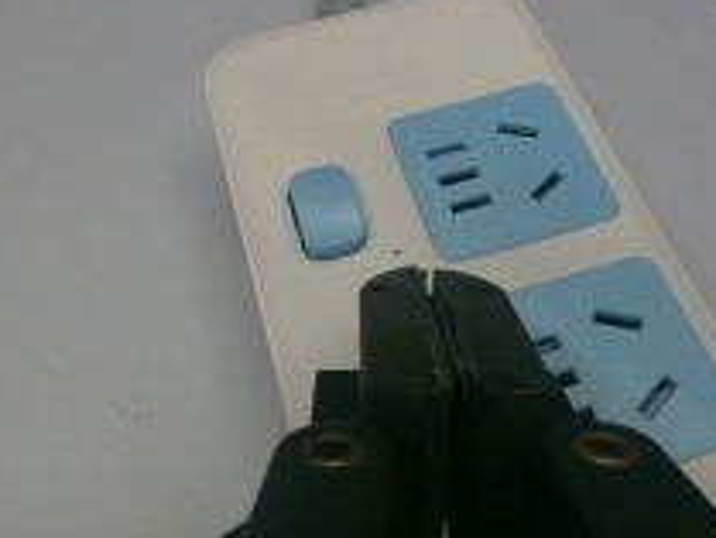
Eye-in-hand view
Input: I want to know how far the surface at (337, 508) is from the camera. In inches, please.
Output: 2.5 in
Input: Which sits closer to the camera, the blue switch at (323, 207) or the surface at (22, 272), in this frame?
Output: the blue switch at (323, 207)
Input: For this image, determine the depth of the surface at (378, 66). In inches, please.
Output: 6.0 in
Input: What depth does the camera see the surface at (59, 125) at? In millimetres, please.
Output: 189 mm
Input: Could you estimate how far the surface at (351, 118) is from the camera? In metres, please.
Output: 0.144 m
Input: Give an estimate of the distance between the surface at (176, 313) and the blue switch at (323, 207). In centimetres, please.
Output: 4.7 cm
